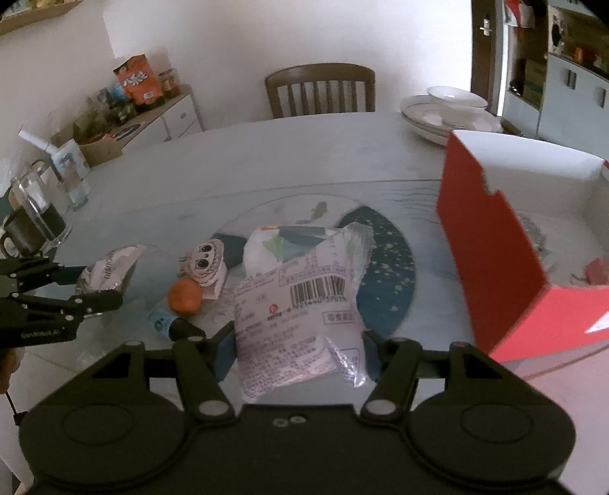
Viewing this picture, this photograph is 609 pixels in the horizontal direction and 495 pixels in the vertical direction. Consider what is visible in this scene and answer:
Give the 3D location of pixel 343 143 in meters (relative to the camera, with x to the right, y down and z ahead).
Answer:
(0.078, -0.207, 0.472)

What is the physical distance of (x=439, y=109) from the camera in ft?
1.32

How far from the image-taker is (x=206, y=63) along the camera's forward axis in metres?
0.98

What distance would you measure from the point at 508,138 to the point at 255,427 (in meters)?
0.35

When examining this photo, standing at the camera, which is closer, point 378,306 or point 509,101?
point 378,306

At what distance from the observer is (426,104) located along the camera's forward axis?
1.518 ft

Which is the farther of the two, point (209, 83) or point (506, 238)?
point (209, 83)

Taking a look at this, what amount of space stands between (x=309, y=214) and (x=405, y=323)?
0.594ft

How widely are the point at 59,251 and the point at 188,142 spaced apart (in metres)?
0.39

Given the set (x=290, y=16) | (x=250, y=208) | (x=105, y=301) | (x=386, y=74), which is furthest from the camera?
(x=386, y=74)

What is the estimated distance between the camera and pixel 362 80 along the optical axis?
938mm

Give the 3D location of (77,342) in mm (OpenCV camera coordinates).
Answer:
(-278, 103, 262)

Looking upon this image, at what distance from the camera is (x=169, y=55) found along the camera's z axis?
938 mm

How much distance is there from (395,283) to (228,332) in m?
0.19

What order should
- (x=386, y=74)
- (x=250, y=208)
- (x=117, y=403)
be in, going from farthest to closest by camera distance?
(x=386, y=74) → (x=250, y=208) → (x=117, y=403)

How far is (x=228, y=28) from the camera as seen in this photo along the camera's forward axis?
86.3 centimetres

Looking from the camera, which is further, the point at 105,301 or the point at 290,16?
the point at 290,16

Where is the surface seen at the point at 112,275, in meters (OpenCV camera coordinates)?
(-0.174, 0.014, 0.221)

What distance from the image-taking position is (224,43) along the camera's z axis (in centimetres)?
91.9

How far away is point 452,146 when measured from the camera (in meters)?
0.25

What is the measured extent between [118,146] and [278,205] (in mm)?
646

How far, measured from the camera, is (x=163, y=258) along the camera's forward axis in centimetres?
33.8

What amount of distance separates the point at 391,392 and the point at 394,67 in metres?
1.30
